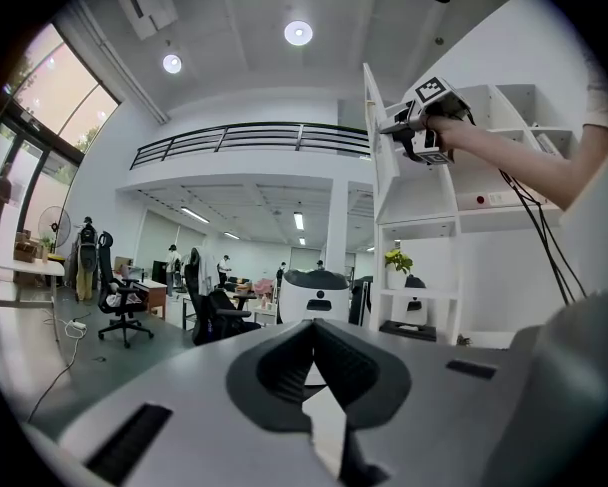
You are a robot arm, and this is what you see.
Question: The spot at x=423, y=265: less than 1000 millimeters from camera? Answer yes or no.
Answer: No.

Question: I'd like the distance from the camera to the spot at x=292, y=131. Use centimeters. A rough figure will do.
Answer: Roughly 241 centimeters.

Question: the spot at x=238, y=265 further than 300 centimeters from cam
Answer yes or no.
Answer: Yes.

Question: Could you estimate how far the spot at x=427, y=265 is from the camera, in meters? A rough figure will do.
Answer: Roughly 1.20 meters.

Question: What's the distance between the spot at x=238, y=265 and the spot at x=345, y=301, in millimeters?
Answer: Roughly 5061 millimeters.

